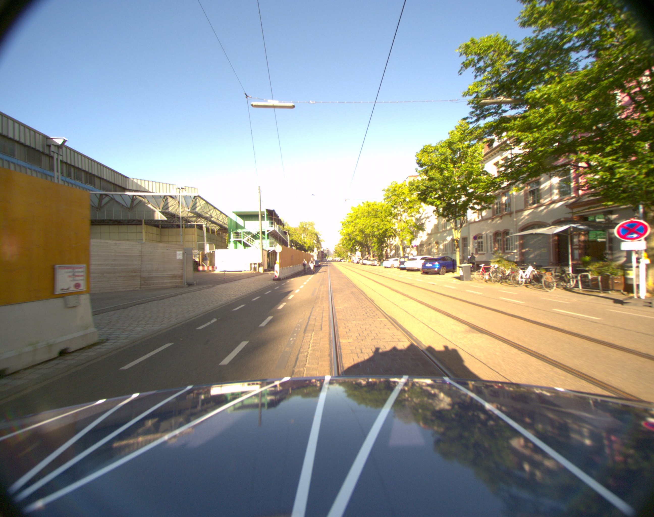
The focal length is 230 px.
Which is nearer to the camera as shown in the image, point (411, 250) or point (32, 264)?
point (32, 264)

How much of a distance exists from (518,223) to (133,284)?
85.4ft

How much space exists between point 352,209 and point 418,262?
39.6m

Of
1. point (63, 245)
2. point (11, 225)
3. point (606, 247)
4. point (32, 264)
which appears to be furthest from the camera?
point (606, 247)

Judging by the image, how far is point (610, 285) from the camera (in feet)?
28.6

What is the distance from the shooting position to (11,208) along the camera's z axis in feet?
11.4

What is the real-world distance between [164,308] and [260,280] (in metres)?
10.7

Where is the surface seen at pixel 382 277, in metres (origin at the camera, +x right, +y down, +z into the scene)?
(3.98, 1.20, 16.85)

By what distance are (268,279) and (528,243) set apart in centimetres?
2090

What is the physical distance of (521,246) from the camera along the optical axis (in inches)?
705

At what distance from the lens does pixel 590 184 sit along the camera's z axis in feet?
29.5

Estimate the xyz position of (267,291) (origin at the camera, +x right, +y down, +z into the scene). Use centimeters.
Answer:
(-344, 173, 1306)

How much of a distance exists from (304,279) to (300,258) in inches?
546

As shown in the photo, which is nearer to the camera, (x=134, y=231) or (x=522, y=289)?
(x=522, y=289)

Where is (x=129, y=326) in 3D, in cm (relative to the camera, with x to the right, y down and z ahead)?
(-546, 178, 631)

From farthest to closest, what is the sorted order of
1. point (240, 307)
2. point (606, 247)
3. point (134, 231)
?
point (134, 231), point (606, 247), point (240, 307)

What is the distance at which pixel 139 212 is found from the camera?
83.2 ft

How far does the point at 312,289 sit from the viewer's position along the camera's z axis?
13.0 m

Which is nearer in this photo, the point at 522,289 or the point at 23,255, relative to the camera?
the point at 23,255

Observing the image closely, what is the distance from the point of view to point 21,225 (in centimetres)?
358

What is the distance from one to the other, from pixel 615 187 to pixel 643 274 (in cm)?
301

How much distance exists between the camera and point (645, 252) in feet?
24.8

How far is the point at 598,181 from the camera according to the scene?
7.98 m
